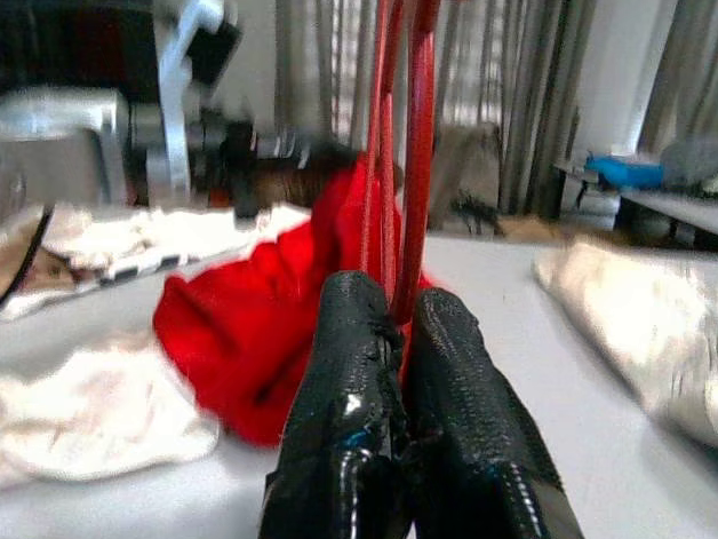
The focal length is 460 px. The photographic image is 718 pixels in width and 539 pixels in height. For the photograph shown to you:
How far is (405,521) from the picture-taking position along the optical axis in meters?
0.060

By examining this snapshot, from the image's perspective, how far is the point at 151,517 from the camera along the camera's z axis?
26.1 cm

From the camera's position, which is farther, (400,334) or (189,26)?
(189,26)

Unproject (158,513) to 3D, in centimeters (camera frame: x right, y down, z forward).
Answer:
(-11.6, 14.1, 26.4)

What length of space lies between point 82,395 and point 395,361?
0.321m

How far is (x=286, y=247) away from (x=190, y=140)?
34.6 cm

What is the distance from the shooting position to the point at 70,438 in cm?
29.0

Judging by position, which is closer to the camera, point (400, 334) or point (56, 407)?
point (400, 334)

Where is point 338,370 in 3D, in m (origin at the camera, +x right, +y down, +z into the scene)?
(-0.003, 0.014, 0.063)

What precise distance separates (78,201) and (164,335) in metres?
0.177

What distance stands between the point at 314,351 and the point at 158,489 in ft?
0.882

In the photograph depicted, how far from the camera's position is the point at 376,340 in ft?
0.227

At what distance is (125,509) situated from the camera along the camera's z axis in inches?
10.45

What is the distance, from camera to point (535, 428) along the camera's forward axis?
0.063 m

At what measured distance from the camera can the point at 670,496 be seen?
0.289m

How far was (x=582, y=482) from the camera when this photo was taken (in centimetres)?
29.7

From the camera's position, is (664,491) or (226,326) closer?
(664,491)
